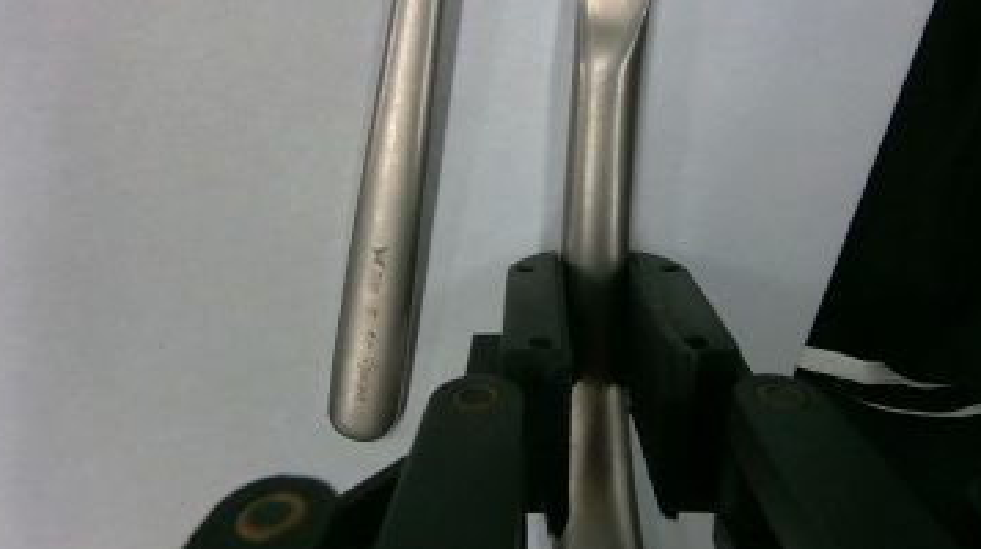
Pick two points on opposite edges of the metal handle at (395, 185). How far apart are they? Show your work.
Physical size ≈ 1.1 cm
Edge pixels: (362, 182), (422, 188)
Apparent size = √((422 - 362)² + (188 - 182)²) = 60 px
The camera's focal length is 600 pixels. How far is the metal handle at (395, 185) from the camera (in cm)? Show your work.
Depth = focal length × physical size / apparent size = 600 × 1.1 / 60 = 11.0 cm
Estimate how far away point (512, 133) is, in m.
0.10
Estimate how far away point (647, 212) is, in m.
0.10
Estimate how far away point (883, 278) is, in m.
0.17
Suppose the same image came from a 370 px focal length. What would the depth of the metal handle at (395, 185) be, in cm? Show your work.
Depth = focal length × physical size / apparent size = 370 × 1.1 / 60 = 6.8 cm
